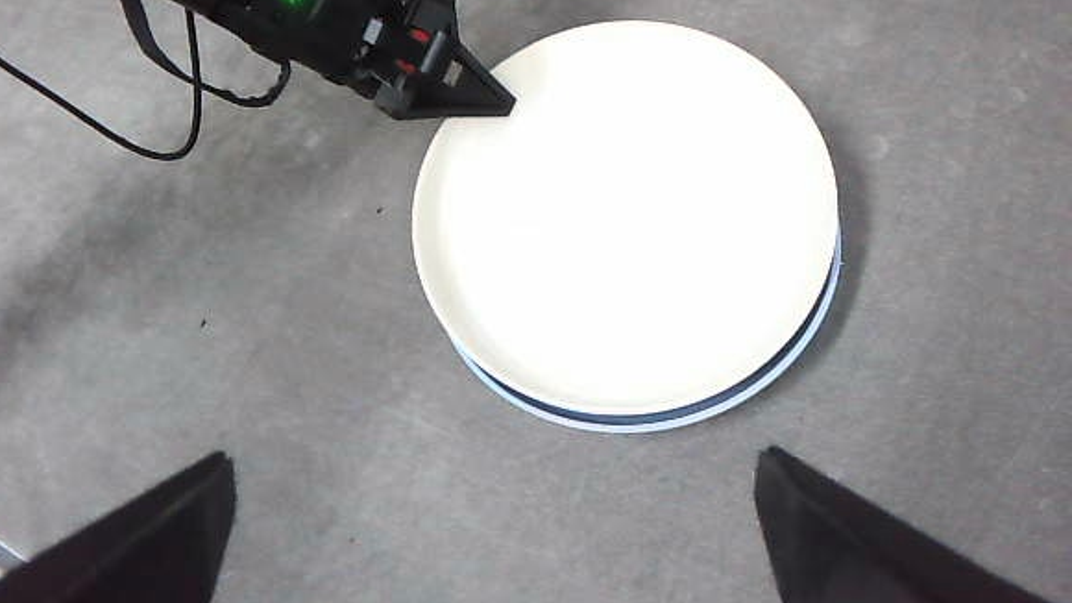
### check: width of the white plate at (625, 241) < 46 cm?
Yes

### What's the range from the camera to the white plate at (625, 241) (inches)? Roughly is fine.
~17 in

